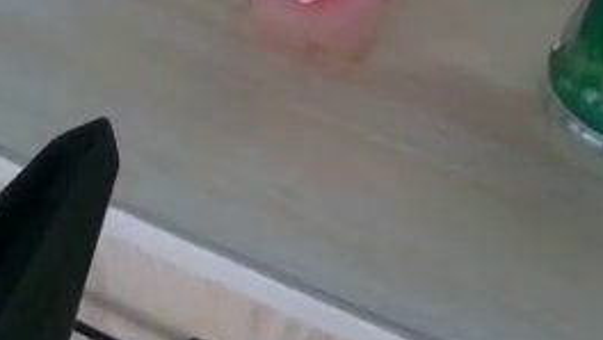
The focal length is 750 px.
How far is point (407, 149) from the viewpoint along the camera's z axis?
0.31 meters

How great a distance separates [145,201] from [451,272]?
0.12 metres

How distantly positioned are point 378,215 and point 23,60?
0.17m

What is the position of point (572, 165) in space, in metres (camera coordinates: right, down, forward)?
(0.116, -0.002, 0.309)

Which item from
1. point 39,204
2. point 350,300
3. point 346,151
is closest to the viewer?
point 39,204

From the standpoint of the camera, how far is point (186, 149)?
1.006ft

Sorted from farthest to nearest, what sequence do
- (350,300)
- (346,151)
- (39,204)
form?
(346,151)
(350,300)
(39,204)

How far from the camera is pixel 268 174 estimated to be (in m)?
0.30

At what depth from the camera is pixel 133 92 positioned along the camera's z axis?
325mm

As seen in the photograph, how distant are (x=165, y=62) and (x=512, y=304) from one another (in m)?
0.18

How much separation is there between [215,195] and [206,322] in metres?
0.07

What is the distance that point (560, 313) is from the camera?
0.27 meters

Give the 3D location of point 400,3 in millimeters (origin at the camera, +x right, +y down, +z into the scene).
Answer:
(50, -83, 367)

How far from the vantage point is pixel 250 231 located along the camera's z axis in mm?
284

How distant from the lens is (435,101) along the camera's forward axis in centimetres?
32.9

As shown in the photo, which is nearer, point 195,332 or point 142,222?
point 142,222

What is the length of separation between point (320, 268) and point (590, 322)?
10.1cm

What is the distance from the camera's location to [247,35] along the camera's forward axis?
34.9cm

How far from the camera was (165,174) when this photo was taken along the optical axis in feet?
0.98

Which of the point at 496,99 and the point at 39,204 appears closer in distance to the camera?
the point at 39,204

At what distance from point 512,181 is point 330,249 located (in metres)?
0.08

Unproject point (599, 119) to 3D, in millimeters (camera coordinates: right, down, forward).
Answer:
(121, -20, 293)

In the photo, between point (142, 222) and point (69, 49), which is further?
point (69, 49)
